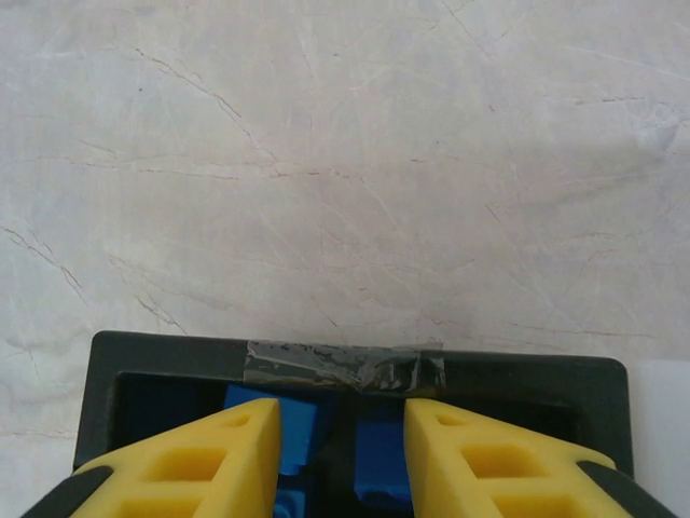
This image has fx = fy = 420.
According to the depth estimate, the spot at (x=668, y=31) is 16.4 cm from the camera.
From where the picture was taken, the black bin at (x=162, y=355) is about 10.9 cm away.
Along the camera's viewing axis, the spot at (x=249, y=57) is 20.2 cm out.
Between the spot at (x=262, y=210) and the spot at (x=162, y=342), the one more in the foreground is the spot at (x=162, y=342).
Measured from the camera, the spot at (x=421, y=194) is 17.3 cm away.
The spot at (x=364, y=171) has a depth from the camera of 18.0 cm.
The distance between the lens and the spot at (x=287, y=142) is 19.0 cm.
